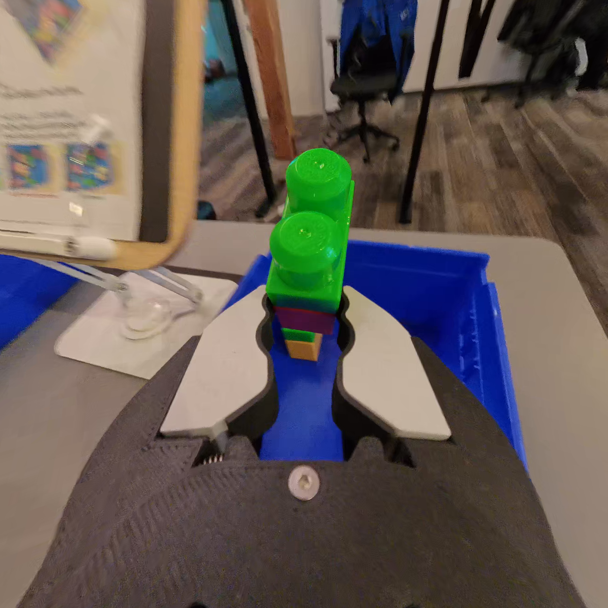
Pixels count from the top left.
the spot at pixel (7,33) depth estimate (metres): 0.20
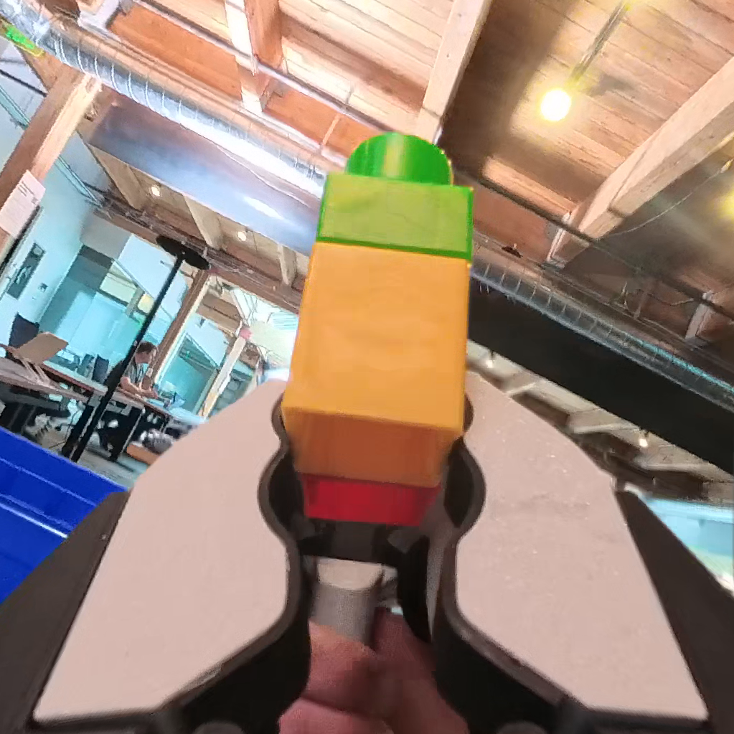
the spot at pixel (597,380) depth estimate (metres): 4.57
